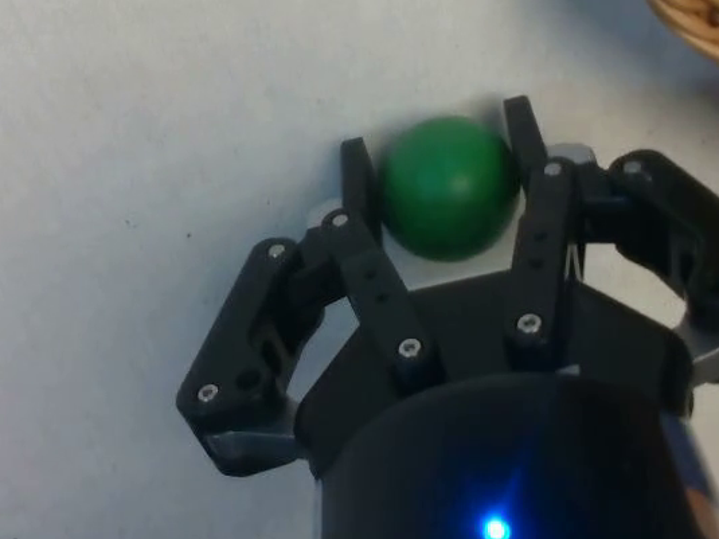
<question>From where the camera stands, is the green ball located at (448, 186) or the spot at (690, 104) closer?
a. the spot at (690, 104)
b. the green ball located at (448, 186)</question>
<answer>b.</answer>
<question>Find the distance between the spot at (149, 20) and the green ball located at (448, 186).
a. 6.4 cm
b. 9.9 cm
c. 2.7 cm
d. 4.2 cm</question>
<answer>b.</answer>
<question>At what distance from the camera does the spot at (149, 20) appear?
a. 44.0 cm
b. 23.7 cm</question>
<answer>b.</answer>
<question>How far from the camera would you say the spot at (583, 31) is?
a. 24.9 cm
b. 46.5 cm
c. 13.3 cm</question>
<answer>a.</answer>
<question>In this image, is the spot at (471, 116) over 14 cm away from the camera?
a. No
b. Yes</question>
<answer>b.</answer>
